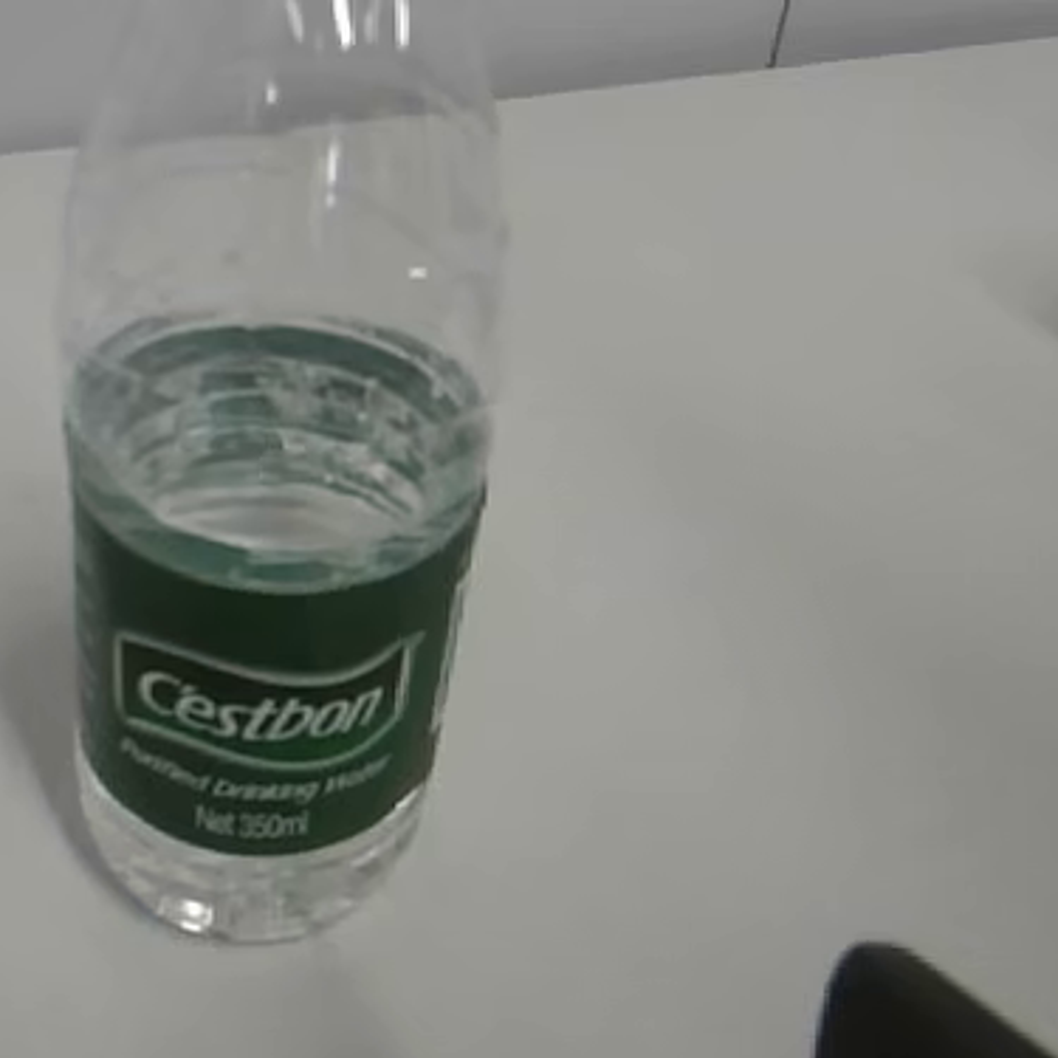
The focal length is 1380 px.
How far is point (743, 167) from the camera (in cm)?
48.9
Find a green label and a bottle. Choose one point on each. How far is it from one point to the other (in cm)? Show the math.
Green label: pixel (252, 720), depth ≈ 18.4 cm
Bottle: pixel (277, 373), depth ≈ 18.7 cm
Gap across the image ≈ 4.7 cm
Depth gap = 18.7 − 18.4 = 0.3 cm
Distance = √(gap across the image² + depth gap²) = √(4.7² + 0.3²) = 4.7 cm
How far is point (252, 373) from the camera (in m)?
0.186
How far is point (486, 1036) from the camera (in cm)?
21.6
